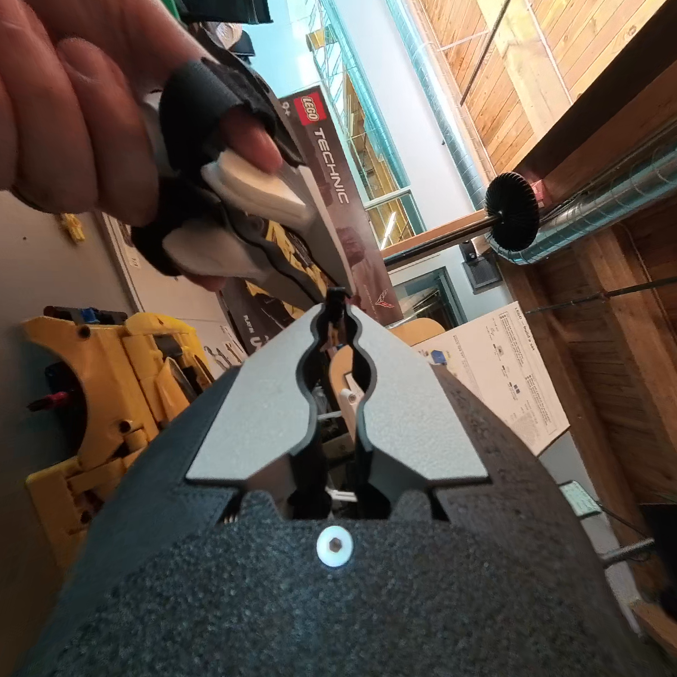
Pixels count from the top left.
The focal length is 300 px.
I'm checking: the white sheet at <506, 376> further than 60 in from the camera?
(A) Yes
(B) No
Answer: B
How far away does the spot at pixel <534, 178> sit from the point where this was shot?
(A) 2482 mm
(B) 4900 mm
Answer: A
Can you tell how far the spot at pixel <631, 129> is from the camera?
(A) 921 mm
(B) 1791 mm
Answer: B
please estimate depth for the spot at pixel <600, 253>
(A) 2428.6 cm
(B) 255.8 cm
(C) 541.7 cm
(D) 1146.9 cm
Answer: B
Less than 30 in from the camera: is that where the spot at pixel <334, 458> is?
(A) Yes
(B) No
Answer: B
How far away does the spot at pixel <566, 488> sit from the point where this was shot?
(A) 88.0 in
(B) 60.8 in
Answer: A
